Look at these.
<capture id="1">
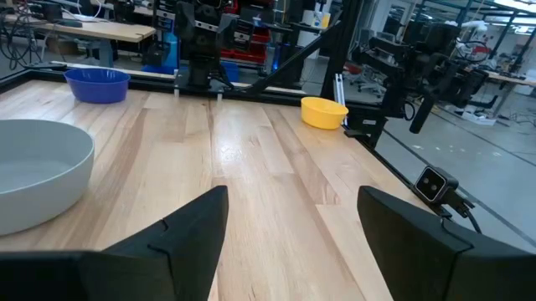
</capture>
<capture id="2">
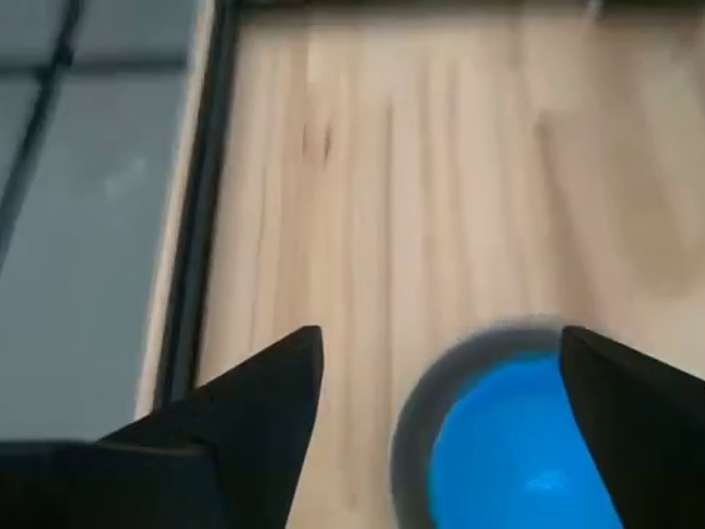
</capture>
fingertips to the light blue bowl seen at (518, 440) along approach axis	11.9 cm
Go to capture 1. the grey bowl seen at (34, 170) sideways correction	left by 30.5 cm
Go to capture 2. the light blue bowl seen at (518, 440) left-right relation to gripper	right
